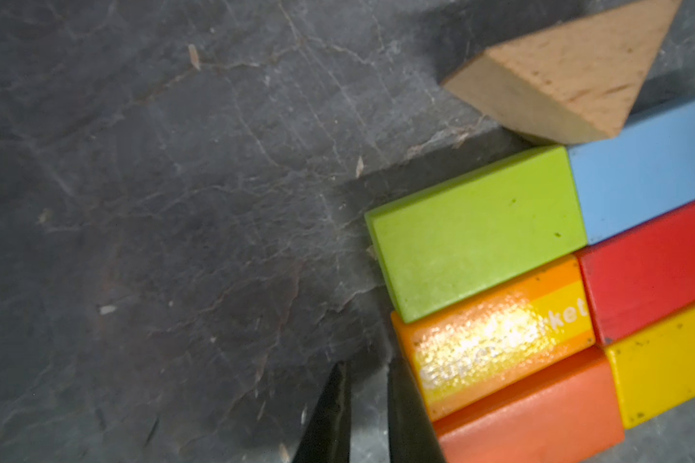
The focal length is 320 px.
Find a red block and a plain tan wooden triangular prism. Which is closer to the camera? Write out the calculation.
Red block: at (667, 262), depth ≈ 10.3 cm
Plain tan wooden triangular prism: at (566, 81), depth ≈ 7.9 cm
Depths: 7.9 < 10.3
Closer to the camera: plain tan wooden triangular prism
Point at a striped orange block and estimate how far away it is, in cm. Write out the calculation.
Pixel: (495, 341)
Opposite edges: (413, 367), (588, 309)
Apparent span = sqrt((588 - 413)^2 + (367 - 309)^2) = 184 px
Actual span ≈ 5.7 cm
Depth = focal length * actual span / apparent span = 320 * 5.7 / 184 = 9.9 cm
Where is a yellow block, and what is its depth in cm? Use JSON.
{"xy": [687, 352], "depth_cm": 10.8}
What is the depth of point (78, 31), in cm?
8.4
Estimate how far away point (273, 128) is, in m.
0.094
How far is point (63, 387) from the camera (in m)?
0.090
